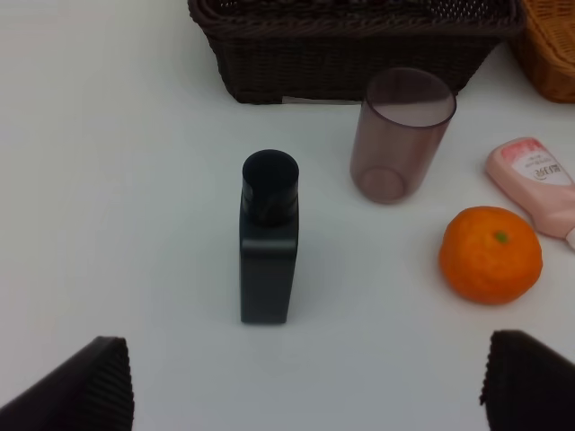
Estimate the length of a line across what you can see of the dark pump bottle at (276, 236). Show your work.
Physical size ≈ 3.2 cm
Opposite edges: (240, 236), (297, 237)
Size in the image = √((297 − 240)² + (237 − 236)²) = 57 px
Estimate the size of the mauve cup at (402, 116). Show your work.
Physical size ≈ 11.1 cm
Opposite edges: (365, 195), (424, 72)
Size in the image = √((424 − 365)² + (195 − 72)²) = 136 px
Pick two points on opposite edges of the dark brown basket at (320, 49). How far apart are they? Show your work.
Physical size ≈ 24.2 cm
Opposite edges: (214, 51), (490, 51)
Size in the image = 490 − 214 = 276 px
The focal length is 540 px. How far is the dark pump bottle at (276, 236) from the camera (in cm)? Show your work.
Depth = focal length × physical size / size in the image = 540 × 3.2 / 57 = 30.3 cm
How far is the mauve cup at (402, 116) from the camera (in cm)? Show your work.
Depth = focal length × physical size / size in the image = 540 × 11.1 / 136 = 44.1 cm
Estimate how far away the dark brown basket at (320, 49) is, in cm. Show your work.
Depth = focal length × physical size / size in the image = 540 × 24.2 / 276 = 47.3 cm
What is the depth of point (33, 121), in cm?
49.7
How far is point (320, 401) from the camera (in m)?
0.37
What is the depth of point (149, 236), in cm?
43.5
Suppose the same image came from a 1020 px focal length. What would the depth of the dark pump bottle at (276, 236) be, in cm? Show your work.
Depth = focal length × physical size / size in the image = 1020 × 3.2 / 57 = 57.3 cm
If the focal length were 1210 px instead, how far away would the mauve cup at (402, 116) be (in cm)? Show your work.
Depth = focal length × physical size / size in the image = 1210 × 11.1 / 136 = 98.8 cm
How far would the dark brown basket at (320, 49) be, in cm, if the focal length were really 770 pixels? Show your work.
Depth = focal length × physical size / size in the image = 770 × 24.2 / 276 = 67.5 cm
